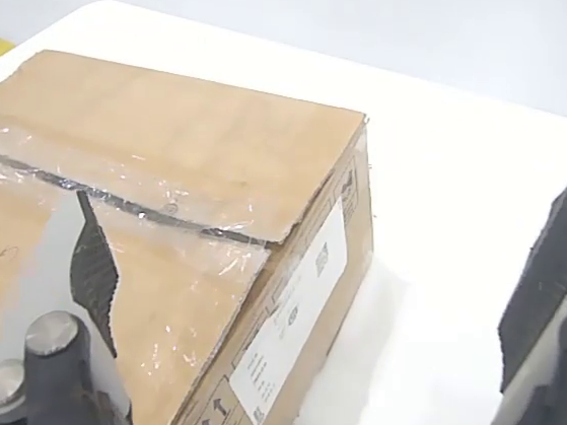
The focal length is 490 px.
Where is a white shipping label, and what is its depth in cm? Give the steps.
Location: (278, 342)
Endpoints: (243, 407), (343, 216)
Size in pixels = √((343 − 243)² + (407 − 216)²) = 216 px
True size ≈ 12.7 cm
Distance = focal length × true size ÷ size in pixels = 490 × 12.7 ÷ 216 = 28.8 cm
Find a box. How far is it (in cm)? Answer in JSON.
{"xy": [233, 201], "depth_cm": 28.2}
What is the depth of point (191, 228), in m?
0.272
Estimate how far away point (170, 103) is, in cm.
34.9
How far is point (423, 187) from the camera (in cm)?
48.2
